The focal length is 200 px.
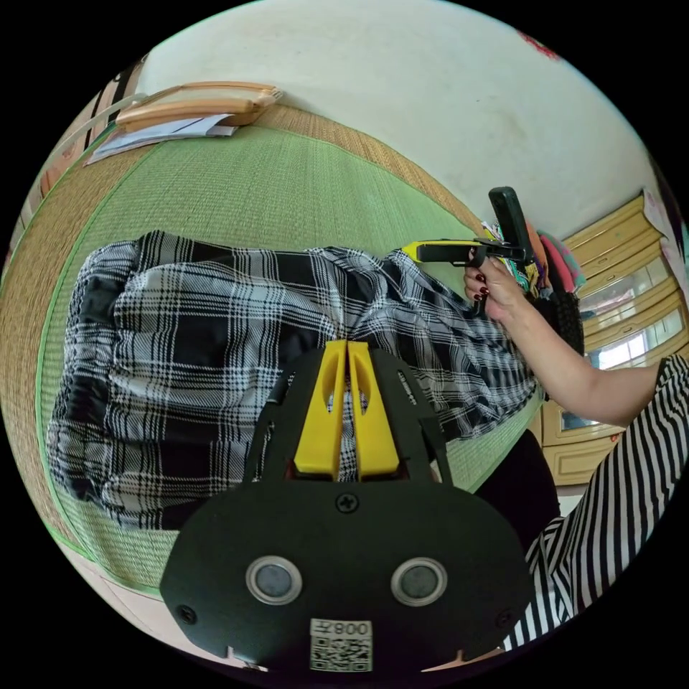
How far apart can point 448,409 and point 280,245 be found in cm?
33.4

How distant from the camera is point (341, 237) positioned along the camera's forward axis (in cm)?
29.0

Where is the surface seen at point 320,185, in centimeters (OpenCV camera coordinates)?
(-5.0, -31.1, 30.2)

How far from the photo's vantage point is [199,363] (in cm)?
13.7

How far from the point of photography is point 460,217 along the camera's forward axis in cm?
68.4

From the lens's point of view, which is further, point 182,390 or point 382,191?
point 382,191

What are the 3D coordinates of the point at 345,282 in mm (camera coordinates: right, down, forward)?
(-2, -86, 244)

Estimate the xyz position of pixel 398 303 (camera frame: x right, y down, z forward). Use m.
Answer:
(0.075, -0.070, 0.284)

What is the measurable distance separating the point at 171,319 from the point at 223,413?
0.294 ft

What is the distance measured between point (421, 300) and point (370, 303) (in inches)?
4.27

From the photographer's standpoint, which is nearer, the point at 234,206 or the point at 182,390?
the point at 182,390

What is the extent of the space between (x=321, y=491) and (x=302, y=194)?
15.12 inches

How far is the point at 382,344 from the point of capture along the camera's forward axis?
24.3cm

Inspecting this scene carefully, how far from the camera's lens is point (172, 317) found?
128 mm

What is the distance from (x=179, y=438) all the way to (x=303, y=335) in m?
0.144

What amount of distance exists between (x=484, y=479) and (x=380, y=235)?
1.692ft

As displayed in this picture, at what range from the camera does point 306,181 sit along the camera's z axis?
287 mm

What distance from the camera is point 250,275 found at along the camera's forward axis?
0.585 feet

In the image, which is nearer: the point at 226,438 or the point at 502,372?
the point at 226,438

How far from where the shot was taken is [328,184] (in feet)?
1.026

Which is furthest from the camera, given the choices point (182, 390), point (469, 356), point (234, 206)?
point (469, 356)

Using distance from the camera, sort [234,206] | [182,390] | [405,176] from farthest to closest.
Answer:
[405,176] → [234,206] → [182,390]

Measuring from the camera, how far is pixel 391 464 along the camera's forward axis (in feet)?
0.205
